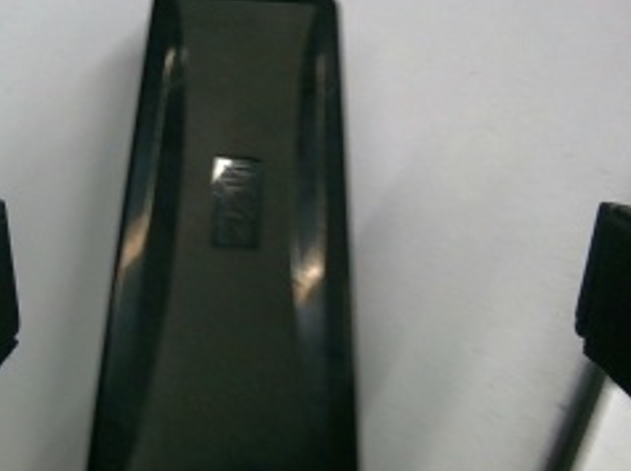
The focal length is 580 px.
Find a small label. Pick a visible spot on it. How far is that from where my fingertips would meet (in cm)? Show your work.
Where the fingertips would meet: pixel (294, 222), depth ≈ 11.4 cm
Small label: pixel (238, 176), depth ≈ 12.7 cm
Forward = object depth − fingertip depth = 12.7 − 11.4 = 1.3 cm
Right of the fingertips ≈ -1.1 cm
Down from the fingertips ≈ -0.9 cm
Distance = √(forward² + right² + down²) = √(1.3² + (-1.1)² + (-0.9)²) = 1.9 cm
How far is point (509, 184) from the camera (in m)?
0.163
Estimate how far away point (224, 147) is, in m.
0.129
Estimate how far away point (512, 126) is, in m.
0.171
